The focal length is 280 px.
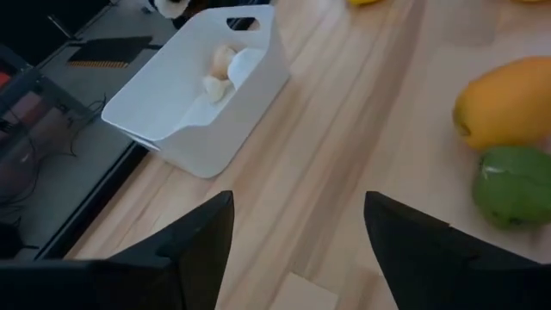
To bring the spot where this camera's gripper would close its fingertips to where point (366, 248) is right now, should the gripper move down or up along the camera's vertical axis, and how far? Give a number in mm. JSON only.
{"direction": "down", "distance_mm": 48}

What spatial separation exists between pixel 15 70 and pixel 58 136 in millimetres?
563

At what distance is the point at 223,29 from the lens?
366 mm

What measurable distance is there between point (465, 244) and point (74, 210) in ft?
1.27

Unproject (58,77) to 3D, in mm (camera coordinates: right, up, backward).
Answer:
(-2466, 906, -3102)

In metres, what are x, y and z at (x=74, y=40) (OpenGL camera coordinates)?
(-2.658, 1.528, -3.614)

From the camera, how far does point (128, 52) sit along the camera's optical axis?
2758mm

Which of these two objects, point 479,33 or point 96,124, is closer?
point 479,33

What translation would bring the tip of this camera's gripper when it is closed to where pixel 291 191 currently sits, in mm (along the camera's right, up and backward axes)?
(3, -12, -148)

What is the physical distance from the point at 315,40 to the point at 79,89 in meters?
3.08

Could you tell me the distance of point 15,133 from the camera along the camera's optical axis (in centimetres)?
232.9

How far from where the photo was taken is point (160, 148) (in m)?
0.26

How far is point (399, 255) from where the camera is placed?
3.21 inches

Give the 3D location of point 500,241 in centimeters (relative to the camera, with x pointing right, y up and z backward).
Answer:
(14.4, -5.4, -17.8)

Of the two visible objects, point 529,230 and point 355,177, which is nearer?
point 529,230

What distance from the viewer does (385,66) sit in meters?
0.30

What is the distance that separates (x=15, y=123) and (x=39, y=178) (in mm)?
701

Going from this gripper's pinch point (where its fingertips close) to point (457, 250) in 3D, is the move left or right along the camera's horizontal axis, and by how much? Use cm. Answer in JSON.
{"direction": "right", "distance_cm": 3.1}

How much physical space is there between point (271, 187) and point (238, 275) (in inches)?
3.29

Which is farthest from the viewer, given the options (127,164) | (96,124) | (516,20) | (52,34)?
(52,34)

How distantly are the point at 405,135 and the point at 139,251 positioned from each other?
0.783 ft

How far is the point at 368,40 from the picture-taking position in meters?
0.34

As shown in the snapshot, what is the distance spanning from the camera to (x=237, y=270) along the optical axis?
0.762 feet

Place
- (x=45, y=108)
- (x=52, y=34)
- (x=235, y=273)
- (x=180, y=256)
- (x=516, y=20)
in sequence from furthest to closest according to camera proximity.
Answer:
(x=52, y=34) → (x=45, y=108) → (x=516, y=20) → (x=235, y=273) → (x=180, y=256)

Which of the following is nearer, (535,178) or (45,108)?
(535,178)

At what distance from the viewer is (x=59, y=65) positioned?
3326mm

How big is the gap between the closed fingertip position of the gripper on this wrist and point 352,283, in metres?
0.12
